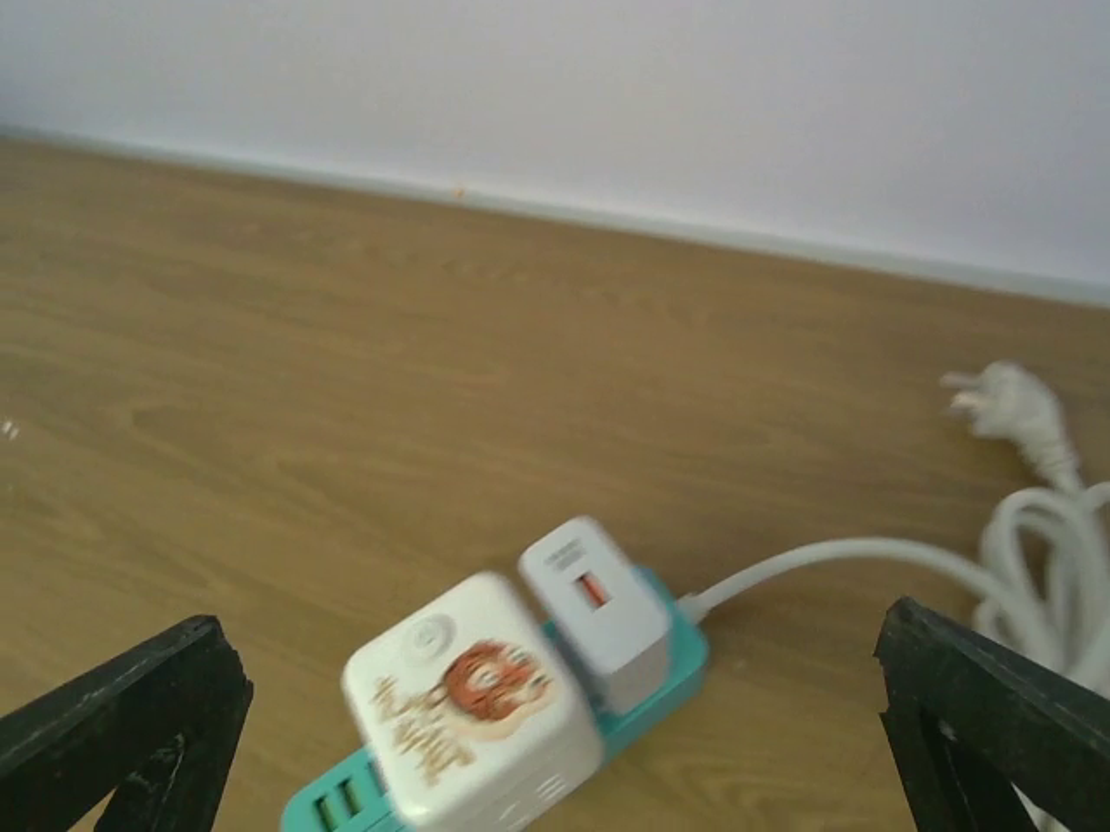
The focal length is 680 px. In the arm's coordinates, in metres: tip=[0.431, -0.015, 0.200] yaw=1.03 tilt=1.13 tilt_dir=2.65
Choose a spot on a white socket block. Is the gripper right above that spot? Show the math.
White socket block: pixel (472, 711)
Spot straight below the gripper: below the image
Gap right in the image ≈ -0.035 m
Gap up in the image ≈ 0.020 m
Image right, in the arm's axes = (cos(yaw), sin(yaw)) = (cos(1.03), sin(1.03)) = (0.515, 0.857)
Image up, in the arm's axes = (-sin(yaw), cos(yaw)) = (-0.857, 0.515)
Move = gap right × image right + gap up × image up = -0.035 × (0.515, 0.857) + 0.020 × (-0.857, 0.515) = (-0.035, -0.020) m
Goal = tip + move = (0.431, -0.015) + (-0.035, -0.020) = (0.396, -0.035) m
Length of the move = √((-0.035)² + (-0.020)²) = 0.040 m
Lined up (within 0.02 m)? 0.040 ≥ 0.02, so no
